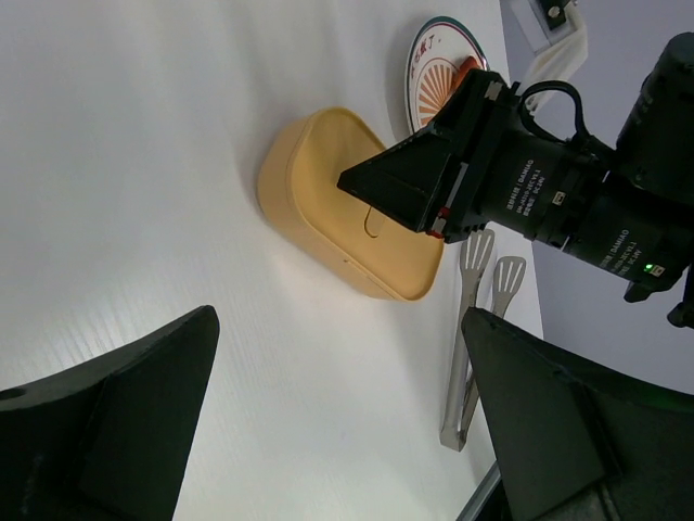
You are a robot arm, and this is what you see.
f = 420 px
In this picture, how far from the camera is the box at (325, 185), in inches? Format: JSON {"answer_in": 12.1}
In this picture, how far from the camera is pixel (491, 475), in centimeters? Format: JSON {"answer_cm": 60.7}
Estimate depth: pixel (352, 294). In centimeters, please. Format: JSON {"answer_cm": 39.8}
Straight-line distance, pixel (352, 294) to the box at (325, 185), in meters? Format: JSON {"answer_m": 0.126}
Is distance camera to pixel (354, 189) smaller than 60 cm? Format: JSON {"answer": true}
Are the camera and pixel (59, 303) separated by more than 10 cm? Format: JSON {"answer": true}
